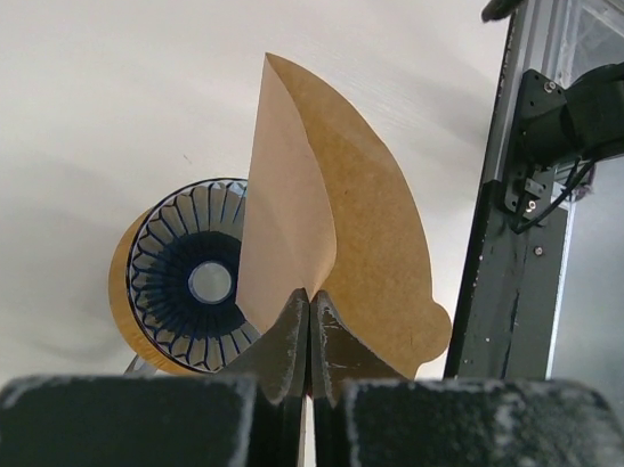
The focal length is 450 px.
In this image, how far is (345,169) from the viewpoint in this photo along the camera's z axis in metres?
0.153

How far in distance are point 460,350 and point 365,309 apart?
360 mm

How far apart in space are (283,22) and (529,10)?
36.3 centimetres

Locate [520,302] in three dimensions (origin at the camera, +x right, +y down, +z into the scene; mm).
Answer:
(241, 80, 507)

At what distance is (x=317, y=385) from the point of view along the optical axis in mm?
74

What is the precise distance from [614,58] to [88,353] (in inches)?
30.44

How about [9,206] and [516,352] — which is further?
[516,352]

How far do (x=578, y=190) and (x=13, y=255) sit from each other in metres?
0.626

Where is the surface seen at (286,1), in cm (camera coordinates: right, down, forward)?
(-2.6, -23.9, 46.3)

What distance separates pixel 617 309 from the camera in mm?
569

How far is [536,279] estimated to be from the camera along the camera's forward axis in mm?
521

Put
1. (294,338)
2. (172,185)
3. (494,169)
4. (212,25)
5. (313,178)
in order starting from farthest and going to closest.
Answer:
1. (494,169)
2. (212,25)
3. (172,185)
4. (313,178)
5. (294,338)

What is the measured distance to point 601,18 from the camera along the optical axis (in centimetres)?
65.2

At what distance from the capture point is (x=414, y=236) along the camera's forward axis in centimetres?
16.3

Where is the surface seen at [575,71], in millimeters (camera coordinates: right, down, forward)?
(364, -225, 614)

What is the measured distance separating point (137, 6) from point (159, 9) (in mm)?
19

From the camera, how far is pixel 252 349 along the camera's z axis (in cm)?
9.3

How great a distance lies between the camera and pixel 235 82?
0.426 m

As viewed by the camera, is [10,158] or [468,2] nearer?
[10,158]

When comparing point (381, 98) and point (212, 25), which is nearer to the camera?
point (212, 25)

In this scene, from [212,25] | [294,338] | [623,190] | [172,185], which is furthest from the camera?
[623,190]

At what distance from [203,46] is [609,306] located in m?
0.574

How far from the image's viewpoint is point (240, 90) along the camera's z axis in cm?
42.7
